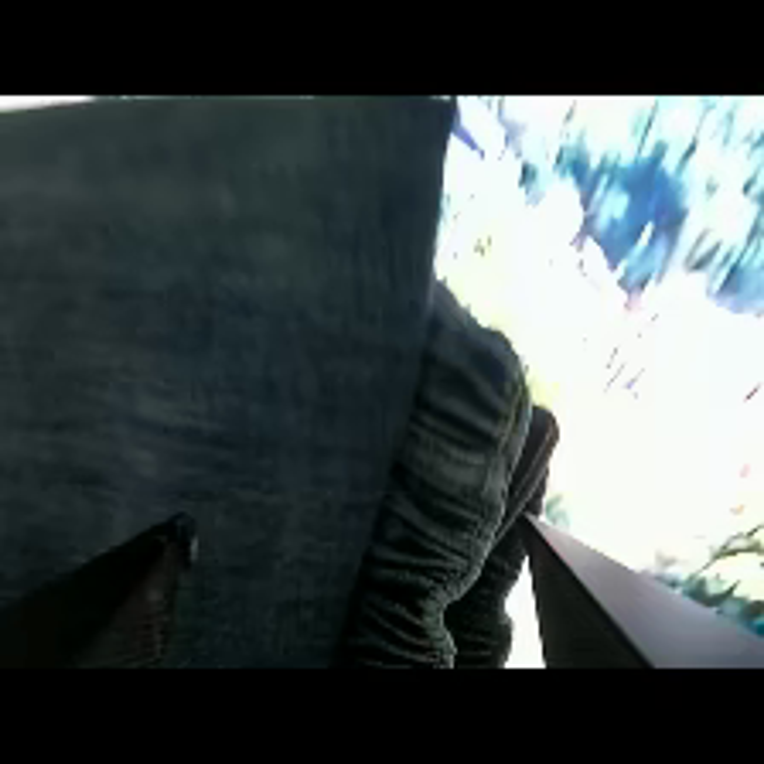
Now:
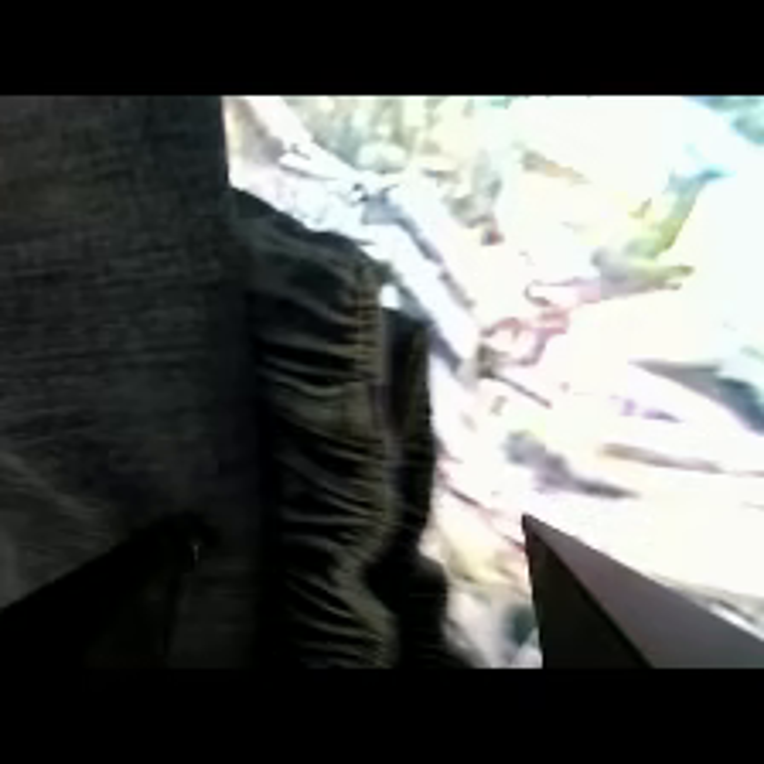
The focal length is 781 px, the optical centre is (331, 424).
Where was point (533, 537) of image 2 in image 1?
on the gripper
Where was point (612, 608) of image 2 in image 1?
on the gripper
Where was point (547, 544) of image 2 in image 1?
on the gripper
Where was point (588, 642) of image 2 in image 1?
on the gripper
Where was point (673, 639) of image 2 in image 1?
on the gripper
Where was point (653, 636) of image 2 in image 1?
on the gripper
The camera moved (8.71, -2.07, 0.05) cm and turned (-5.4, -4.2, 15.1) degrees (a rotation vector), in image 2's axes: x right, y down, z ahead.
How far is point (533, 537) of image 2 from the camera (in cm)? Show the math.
Same point in image 1: it moves with the camera, so can't triangulate
Estimated depth ≈ 15.0 cm
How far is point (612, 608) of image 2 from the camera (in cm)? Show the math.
Same point in image 1: it moves with the camera, so can't triangulate
Estimated depth ≈ 12.3 cm
